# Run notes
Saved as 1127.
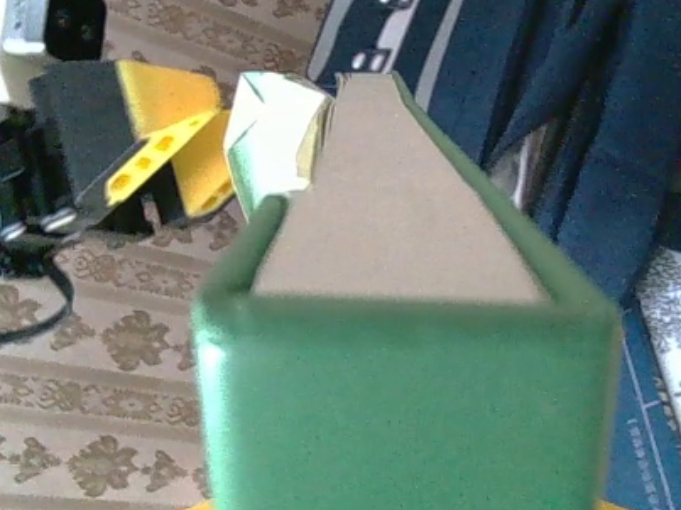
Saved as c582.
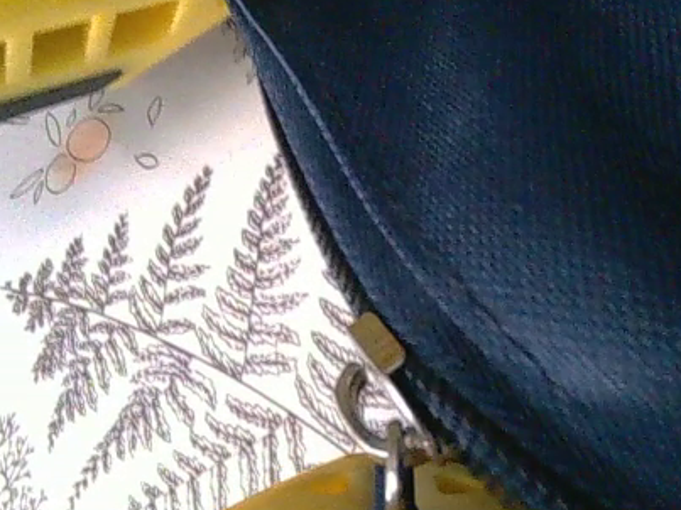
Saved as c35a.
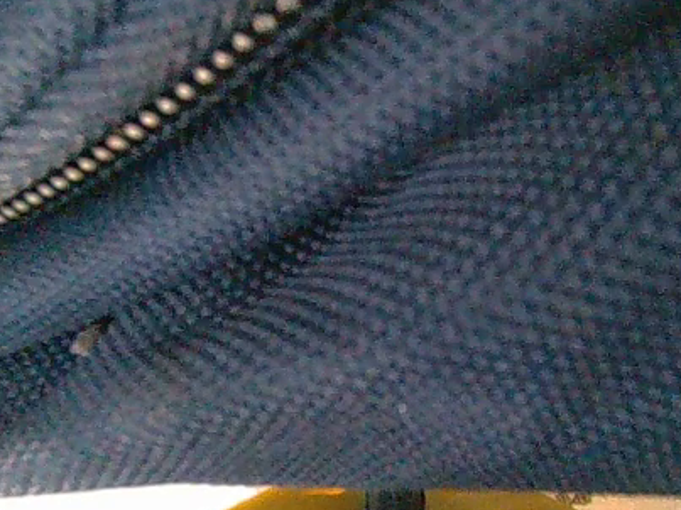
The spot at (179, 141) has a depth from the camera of 65 mm.
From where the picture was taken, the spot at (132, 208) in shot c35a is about 68 mm away.
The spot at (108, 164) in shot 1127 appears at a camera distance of 264 mm.
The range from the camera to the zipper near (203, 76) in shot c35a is 60 mm.
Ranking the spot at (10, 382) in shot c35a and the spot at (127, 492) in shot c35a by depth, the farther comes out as the spot at (127, 492) in shot c35a.
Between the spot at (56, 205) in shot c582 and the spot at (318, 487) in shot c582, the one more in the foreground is the spot at (318, 487) in shot c582.
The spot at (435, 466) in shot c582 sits 85 mm from the camera.
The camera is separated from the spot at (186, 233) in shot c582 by 132 mm.
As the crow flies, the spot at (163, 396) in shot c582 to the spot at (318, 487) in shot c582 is 51 mm.
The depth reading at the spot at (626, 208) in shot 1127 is 285 mm.
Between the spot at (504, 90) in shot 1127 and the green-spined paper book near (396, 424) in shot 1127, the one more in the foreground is the green-spined paper book near (396, 424) in shot 1127.
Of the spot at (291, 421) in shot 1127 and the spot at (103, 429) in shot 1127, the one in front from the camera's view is the spot at (291, 421) in shot 1127.
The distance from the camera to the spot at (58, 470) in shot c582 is 127 mm.
